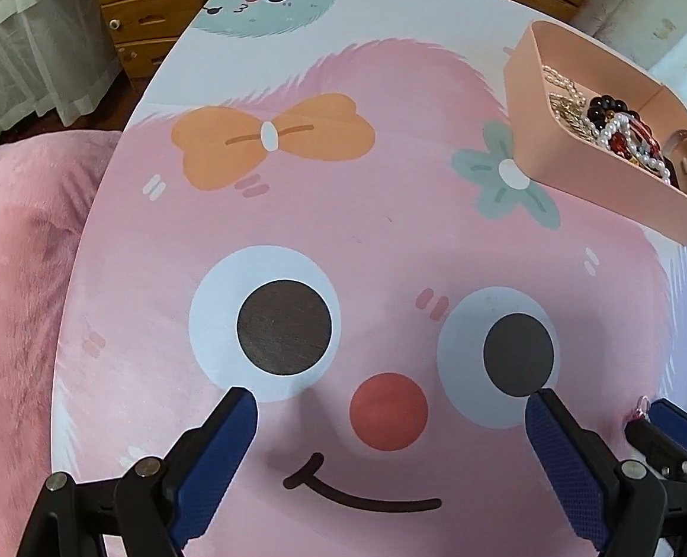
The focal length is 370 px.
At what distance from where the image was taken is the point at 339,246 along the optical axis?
0.169 meters

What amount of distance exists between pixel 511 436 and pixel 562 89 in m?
0.255

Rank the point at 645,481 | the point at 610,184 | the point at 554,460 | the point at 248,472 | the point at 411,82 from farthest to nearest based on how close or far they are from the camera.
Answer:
the point at 411,82 > the point at 610,184 > the point at 248,472 > the point at 554,460 > the point at 645,481

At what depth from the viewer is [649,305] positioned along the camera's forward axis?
176mm

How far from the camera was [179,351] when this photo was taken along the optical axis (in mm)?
150

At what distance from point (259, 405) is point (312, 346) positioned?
0.035 metres

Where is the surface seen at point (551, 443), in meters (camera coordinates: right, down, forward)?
(0.058, 0.047, 0.084)

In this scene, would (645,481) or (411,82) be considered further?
(411,82)

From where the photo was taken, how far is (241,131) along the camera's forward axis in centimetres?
18.4

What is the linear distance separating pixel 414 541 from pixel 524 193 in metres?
0.195

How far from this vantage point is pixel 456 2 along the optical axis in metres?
0.246

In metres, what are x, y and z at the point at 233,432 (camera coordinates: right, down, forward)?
(-0.034, 0.045, 0.099)

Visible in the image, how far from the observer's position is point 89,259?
0.158 metres

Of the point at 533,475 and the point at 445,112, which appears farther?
the point at 445,112

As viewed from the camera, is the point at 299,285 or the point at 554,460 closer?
the point at 554,460

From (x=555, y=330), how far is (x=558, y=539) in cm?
11.9

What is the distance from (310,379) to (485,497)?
3.96 inches

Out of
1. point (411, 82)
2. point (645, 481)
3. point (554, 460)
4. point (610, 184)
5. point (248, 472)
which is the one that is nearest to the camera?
point (645, 481)

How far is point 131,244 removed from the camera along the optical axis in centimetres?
16.2

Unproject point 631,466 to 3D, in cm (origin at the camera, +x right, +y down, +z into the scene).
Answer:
(6.8, 4.5, 5.8)

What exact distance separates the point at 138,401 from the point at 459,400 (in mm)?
149

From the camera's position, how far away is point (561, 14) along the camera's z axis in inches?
21.37

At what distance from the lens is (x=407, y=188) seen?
0.595ft
